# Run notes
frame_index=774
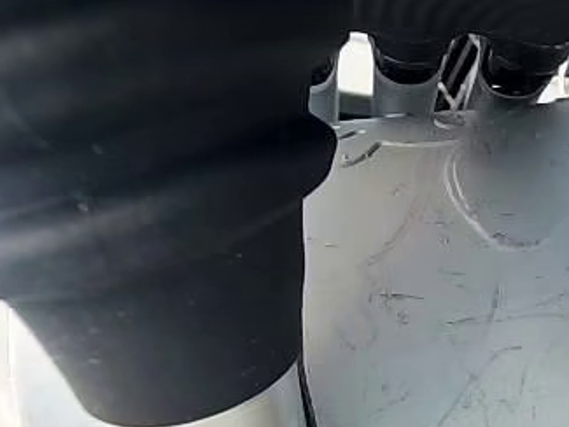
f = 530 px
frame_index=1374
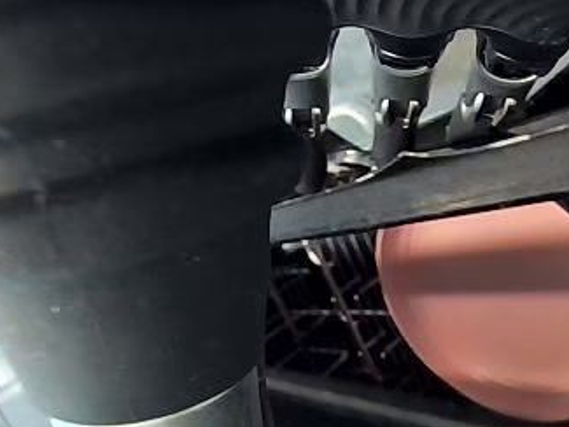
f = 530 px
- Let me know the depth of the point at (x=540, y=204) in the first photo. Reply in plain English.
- About 0.084 meters.
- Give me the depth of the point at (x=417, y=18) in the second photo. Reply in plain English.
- Somewhere near 0.078 meters.
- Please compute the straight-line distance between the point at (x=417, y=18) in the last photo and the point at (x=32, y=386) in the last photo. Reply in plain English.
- About 0.072 meters, straight-line.
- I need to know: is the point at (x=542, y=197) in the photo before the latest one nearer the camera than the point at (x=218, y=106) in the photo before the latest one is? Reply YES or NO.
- NO
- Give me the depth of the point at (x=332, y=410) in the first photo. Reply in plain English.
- Close to 0.081 meters.
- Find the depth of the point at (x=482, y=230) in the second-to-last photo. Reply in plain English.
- The point at (x=482, y=230) in the second-to-last photo sits about 0.083 meters away.
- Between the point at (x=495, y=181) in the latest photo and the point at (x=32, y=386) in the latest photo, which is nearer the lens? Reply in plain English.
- The point at (x=32, y=386) in the latest photo sits closer.
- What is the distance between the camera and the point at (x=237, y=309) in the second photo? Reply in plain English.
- 0.069 meters from the camera.
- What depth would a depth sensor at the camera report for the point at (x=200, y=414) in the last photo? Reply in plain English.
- 0.071 meters, roughly.
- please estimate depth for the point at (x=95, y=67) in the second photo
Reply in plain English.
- The depth is 0.051 meters.
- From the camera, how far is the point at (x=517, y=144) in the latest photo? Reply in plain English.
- Close to 0.098 meters.
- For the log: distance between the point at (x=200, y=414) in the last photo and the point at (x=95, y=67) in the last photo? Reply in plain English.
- Just about 0.045 meters.
